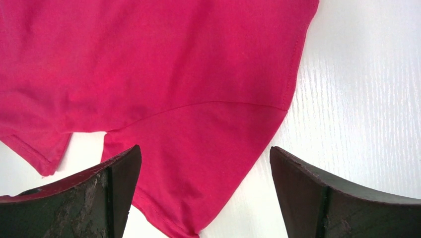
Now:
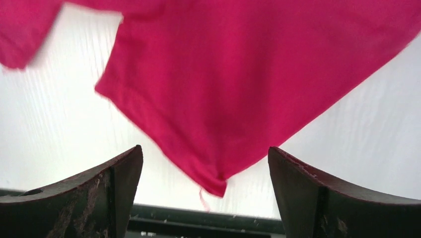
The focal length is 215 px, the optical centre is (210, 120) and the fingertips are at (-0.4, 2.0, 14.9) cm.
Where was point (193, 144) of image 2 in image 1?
[165, 209]
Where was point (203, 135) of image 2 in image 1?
[170, 201]
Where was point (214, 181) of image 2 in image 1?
[187, 237]
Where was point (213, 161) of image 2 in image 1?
[181, 220]
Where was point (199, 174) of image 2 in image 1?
[174, 233]
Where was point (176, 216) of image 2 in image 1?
out of view
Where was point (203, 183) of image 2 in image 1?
out of view
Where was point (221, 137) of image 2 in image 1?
[184, 200]
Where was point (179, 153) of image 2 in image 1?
[157, 218]
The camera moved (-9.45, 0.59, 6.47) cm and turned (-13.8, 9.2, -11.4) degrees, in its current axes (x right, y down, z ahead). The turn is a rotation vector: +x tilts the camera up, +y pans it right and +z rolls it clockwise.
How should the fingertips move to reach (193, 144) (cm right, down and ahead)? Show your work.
In image 1: (165, 209)
Lens distortion: small
With the camera's turn undone = (165, 209) rotated by (13.8, -9.2, 11.4) degrees = (120, 142)
Parallax in x = 120 − 193 = -73 px
Pixels from centre = 120 − 210 = -90 px
Depth = (focal length × move right − pixels from centre × move ahead) ÷ parallax = (215 × (-9.45) − (-90) × 6.47) ÷ (-73) = (-2031.75 − (-582.3)) ÷ (-73) = -1449.45 ÷ (-73) = 19.9 cm
Right of the camera = (x − centre x) × depth ÷ focal length = (193 − 210) × 19.9 ÷ 215 = -1.6 cm
Down from the camera = (y − centre y) × depth ÷ focal length = (144 − 120) × 19.9 ÷ 215 = 2.2 cm
From the fingertips = (right, down, depth) − fingertips = (-1.6, 2.2, 19.9) − (-0.4, 2.0, 14.9) = (-1.2, 0.2, 5.0) cm
Between the fingers? no
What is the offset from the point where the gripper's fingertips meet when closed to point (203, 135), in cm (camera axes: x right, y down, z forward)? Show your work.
In image 1: (170, 201)
Lens distortion: small
With the camera's turn undone = (170, 201) rotated by (13.8, -9.2, 11.4) degrees = (126, 136)
Parallax in x = 126 − 203 = -77 px
Pixels from centre = 126 − 210 = -84 px
Depth = (focal length × move right − pixels from centre × move ahead) ÷ parallax = (215 × (-9.45) − (-84) × 6.47) ÷ (-77) = (-2031.75 − (-543.48)) ÷ (-77) = -1488.27 ÷ (-77) = 19.3 cm
Right of the camera = (x − centre x) × depth ÷ focal length = (203 − 210) × 19.3 ÷ 215 = -0.6 cm
Down from the camera = (y − centre y) × depth ÷ focal length = (135 − 120) × 19.3 ÷ 215 = 1.3 cm
From the fingertips = (right, down, depth) − fingertips = (-0.6, 1.3, 19.3) − (-0.4, 2.0, 14.9) = (-0.2, -0.7, 4.4) cm
Between the fingers? no
